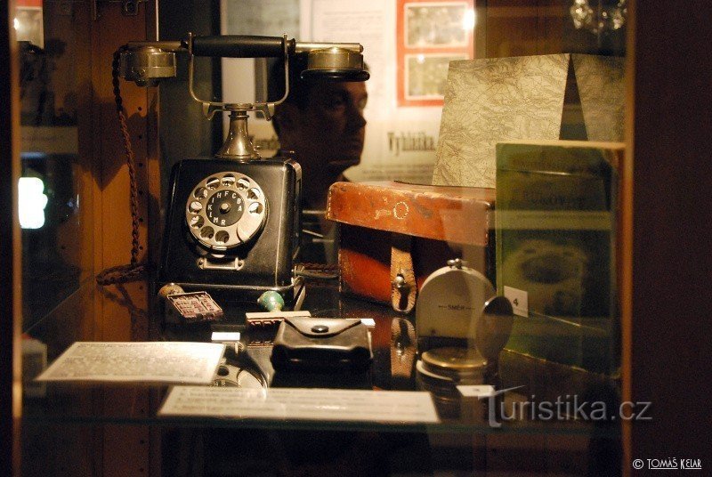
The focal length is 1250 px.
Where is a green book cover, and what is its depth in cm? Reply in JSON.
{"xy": [560, 249], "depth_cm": 121.6}
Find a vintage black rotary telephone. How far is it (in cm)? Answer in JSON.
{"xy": [234, 183], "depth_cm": 147.2}
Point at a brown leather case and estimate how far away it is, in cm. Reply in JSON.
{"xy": [407, 235], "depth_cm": 140.9}
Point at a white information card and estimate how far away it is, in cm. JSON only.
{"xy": [300, 405], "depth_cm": 113.9}
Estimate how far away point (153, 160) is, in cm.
160.0
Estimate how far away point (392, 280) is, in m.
1.434
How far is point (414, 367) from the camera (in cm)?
124.1
